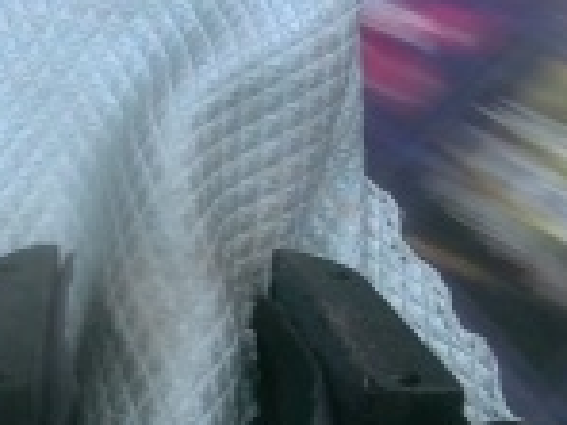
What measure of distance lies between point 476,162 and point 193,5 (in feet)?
0.178

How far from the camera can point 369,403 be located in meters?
0.072

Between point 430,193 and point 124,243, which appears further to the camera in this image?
point 430,193

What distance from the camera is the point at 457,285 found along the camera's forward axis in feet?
0.409

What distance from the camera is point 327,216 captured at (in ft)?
0.357

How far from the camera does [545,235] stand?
0.444 feet

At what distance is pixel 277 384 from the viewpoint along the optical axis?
89 millimetres

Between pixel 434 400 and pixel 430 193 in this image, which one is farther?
pixel 430 193

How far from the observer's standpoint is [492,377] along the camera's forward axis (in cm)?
12.0

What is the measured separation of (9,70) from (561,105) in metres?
0.089

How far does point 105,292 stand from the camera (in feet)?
0.305

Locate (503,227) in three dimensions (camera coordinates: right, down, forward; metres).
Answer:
(0.031, 0.002, 0.135)

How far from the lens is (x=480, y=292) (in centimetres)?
12.8

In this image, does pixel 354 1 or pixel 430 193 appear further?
pixel 430 193

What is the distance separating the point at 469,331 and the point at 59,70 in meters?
0.066

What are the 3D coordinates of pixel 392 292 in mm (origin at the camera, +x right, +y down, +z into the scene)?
(13, 10, 108)

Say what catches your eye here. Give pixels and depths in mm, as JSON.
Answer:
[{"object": "bunched white waffle-textured cloth", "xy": [147, 128], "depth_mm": 99}]

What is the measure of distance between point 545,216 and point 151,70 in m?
0.066
